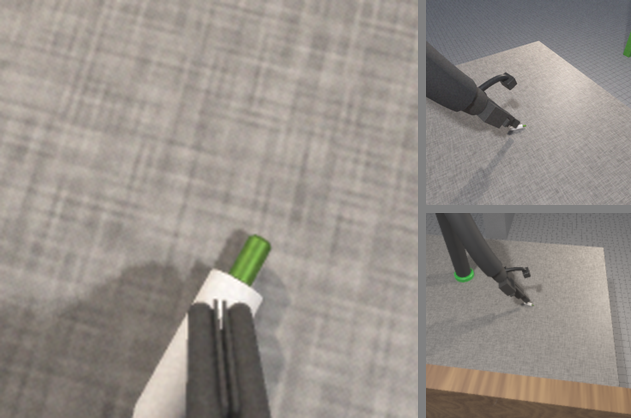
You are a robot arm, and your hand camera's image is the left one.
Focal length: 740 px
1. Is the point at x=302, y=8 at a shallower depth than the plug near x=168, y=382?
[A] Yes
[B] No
B
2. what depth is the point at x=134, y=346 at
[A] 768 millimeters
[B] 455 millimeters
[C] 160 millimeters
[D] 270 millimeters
C
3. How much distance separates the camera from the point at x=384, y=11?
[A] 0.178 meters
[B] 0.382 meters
A
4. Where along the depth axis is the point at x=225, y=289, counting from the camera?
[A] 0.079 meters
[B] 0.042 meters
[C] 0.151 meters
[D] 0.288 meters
C
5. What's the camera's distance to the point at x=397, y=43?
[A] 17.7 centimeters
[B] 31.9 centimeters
A
